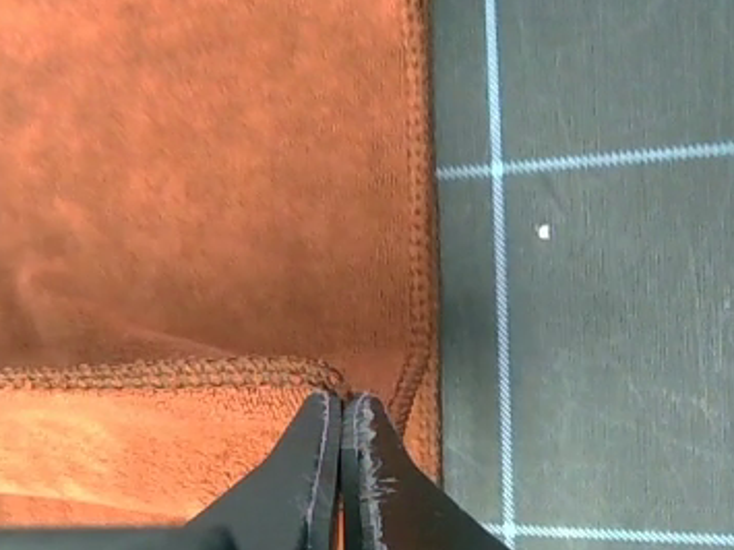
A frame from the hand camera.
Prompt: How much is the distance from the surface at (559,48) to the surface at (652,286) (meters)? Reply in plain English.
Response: Going straight from the surface at (559,48) to the surface at (652,286) covers 0.074 m.

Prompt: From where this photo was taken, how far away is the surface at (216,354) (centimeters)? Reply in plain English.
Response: The estimated depth of the surface at (216,354) from the camera is 26.3 cm.

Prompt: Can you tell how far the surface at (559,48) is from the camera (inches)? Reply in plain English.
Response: The range from the camera to the surface at (559,48) is 9.4 in.

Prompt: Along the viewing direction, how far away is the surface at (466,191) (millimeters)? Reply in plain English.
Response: The estimated depth of the surface at (466,191) from the camera is 247 mm.

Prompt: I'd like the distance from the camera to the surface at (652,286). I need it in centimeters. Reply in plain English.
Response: The distance from the camera to the surface at (652,286) is 23.0 cm.

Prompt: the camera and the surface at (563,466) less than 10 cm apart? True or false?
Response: False

